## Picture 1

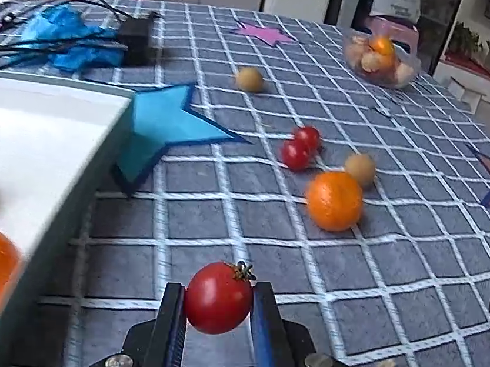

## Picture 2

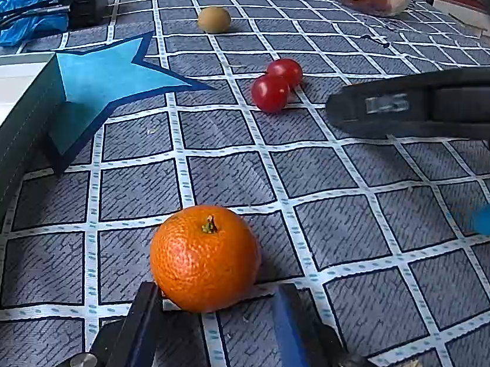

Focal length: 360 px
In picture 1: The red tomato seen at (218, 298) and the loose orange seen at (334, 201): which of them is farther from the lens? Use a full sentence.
Of the red tomato seen at (218, 298) and the loose orange seen at (334, 201), the one farther from the camera is the loose orange.

